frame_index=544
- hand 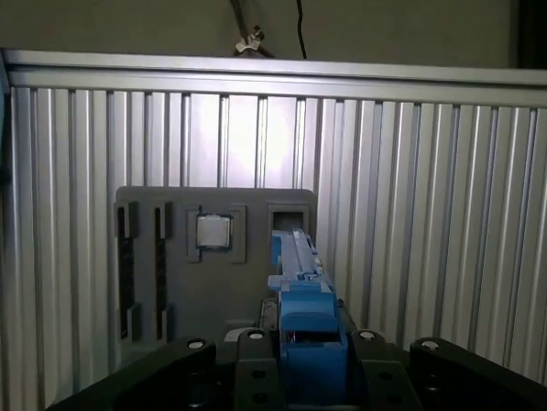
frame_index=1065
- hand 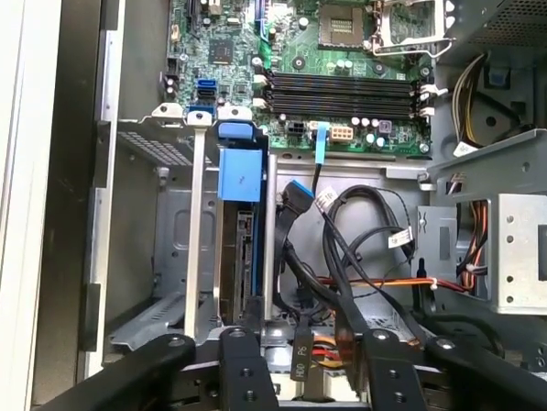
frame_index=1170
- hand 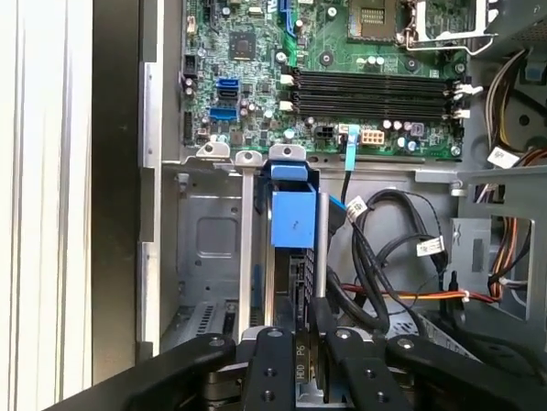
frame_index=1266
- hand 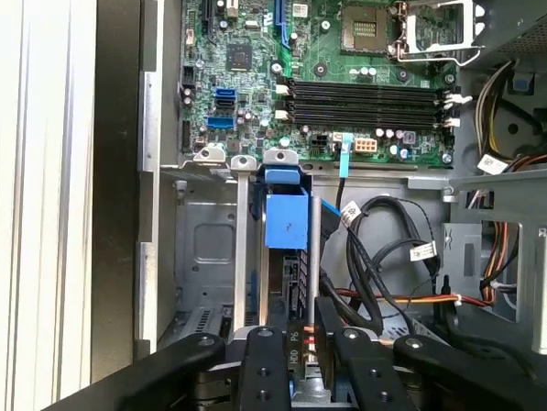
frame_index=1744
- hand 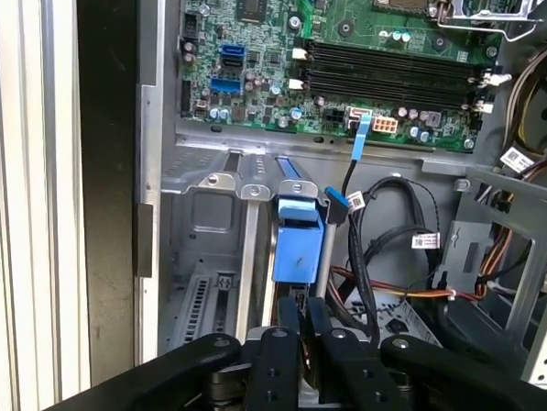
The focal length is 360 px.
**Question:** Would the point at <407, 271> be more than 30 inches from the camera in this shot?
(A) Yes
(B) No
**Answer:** (B) No

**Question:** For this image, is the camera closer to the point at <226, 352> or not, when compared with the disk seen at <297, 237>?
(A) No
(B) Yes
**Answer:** (B) Yes

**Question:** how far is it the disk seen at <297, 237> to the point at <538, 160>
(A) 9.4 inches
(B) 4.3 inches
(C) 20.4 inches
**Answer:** (A) 9.4 inches

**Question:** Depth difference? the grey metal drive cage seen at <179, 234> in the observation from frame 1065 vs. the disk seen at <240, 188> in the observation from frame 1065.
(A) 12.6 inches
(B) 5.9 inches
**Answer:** (B) 5.9 inches

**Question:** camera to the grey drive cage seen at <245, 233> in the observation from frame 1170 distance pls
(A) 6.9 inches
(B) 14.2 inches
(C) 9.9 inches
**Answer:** (A) 6.9 inches

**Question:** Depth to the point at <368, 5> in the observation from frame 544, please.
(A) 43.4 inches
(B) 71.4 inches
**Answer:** (A) 43.4 inches

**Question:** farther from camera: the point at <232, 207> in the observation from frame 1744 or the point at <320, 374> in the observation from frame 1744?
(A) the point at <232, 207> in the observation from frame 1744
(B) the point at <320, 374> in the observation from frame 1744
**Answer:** (A) the point at <232, 207> in the observation from frame 1744

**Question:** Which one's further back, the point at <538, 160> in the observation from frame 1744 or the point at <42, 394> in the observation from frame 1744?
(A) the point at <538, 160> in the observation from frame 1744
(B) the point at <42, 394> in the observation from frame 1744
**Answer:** (B) the point at <42, 394> in the observation from frame 1744

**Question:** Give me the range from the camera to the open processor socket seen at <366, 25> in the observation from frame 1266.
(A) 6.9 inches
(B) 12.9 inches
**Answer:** (B) 12.9 inches

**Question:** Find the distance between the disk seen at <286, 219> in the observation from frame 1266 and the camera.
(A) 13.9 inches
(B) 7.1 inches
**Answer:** (B) 7.1 inches

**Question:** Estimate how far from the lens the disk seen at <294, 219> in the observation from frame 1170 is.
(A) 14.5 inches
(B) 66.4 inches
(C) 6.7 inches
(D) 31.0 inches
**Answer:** (C) 6.7 inches

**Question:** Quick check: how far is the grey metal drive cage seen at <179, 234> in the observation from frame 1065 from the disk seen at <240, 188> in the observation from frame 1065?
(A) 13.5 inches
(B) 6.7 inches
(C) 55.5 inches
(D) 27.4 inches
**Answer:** (B) 6.7 inches

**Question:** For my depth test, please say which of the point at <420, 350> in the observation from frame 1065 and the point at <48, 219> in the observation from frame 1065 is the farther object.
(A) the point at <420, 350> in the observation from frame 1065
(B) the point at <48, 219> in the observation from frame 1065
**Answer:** (B) the point at <48, 219> in the observation from frame 1065

